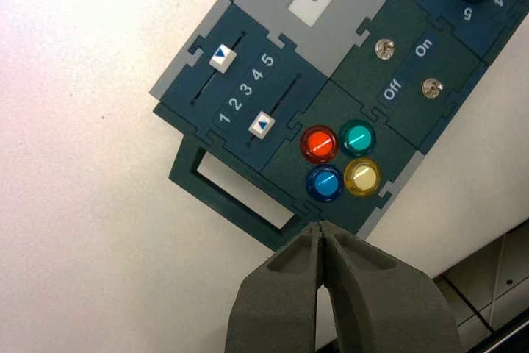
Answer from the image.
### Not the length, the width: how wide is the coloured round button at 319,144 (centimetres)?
3.2 centimetres

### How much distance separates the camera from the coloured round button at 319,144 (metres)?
0.263 metres

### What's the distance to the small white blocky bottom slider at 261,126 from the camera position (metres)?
0.260 metres

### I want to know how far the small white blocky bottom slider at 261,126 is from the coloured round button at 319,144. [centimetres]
4.9 centimetres

